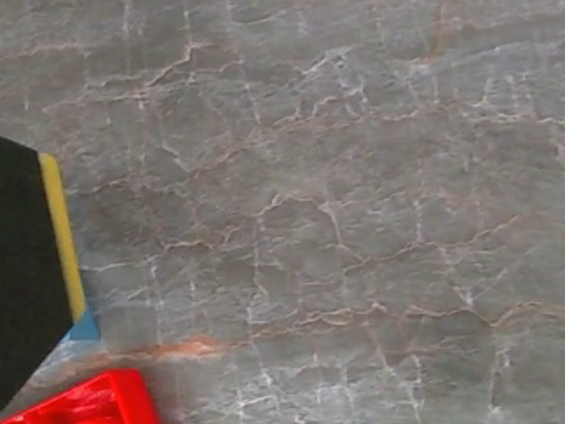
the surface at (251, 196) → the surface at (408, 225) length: 0.049 m
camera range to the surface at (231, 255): 0.209 m
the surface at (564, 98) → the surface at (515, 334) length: 0.069 m
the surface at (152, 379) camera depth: 0.206 m
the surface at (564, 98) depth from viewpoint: 0.197 m
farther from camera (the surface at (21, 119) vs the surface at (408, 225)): the surface at (21, 119)
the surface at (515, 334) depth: 0.187 m
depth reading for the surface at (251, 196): 0.212 m
